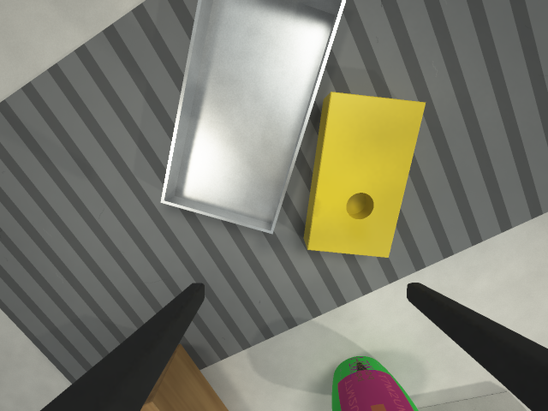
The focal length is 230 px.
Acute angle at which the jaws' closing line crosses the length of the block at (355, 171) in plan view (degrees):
84
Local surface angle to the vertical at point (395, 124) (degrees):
90
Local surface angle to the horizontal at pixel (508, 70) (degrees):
0
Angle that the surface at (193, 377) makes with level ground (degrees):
90
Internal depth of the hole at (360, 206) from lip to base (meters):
0.013
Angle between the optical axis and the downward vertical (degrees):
14
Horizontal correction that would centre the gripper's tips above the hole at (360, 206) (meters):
0.053
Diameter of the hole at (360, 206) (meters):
0.018
